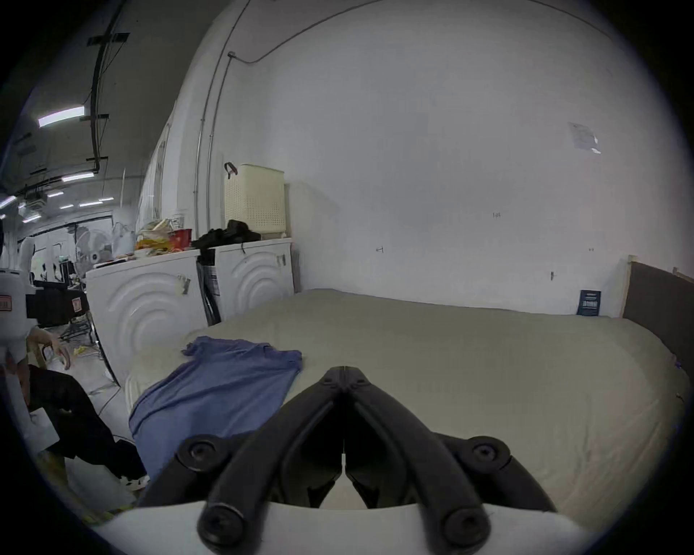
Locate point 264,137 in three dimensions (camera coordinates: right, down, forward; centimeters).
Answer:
(-75.3, -128.7, 149.3)

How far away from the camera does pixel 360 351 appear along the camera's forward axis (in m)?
0.590

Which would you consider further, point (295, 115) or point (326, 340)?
point (295, 115)

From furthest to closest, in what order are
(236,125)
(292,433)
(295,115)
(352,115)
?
(236,125) > (295,115) > (352,115) > (292,433)

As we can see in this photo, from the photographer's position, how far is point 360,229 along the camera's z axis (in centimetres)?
120.0

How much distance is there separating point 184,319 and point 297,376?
668mm

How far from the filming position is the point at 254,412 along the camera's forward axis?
342 millimetres

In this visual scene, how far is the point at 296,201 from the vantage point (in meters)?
1.411

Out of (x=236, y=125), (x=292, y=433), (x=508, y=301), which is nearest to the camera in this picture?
(x=292, y=433)

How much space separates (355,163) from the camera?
1.132m

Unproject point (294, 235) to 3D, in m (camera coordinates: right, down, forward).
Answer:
(-0.387, -0.314, 1.473)

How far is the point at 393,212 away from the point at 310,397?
3.663 feet

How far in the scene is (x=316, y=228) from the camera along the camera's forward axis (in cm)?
136.2

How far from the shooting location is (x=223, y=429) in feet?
0.927

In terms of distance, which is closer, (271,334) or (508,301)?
(271,334)

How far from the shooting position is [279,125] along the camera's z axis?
1388mm

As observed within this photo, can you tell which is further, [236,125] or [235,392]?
[236,125]

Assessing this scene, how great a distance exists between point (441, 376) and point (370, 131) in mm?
1284

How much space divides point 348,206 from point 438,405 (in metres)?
1.128

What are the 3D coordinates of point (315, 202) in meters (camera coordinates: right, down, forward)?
(-0.215, -0.517, 1.327)

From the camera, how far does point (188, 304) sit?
0.750 m

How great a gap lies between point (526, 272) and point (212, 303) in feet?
5.267

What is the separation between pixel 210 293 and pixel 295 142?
1232mm
